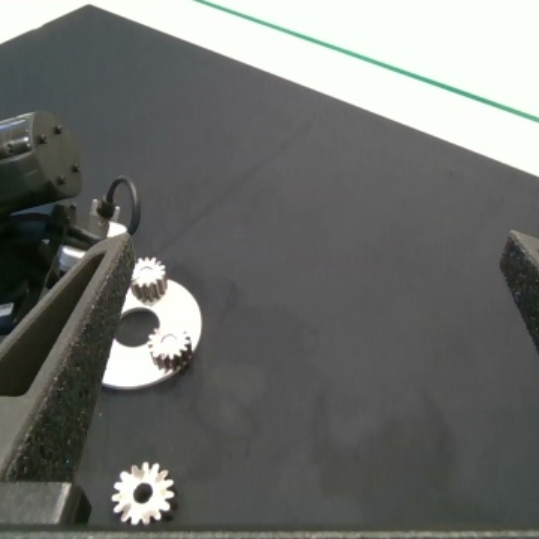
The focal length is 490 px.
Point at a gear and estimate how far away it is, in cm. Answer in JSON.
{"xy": [144, 487], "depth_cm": 41.3}
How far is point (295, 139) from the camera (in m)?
0.740
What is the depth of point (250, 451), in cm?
44.9
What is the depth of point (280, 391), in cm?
48.7
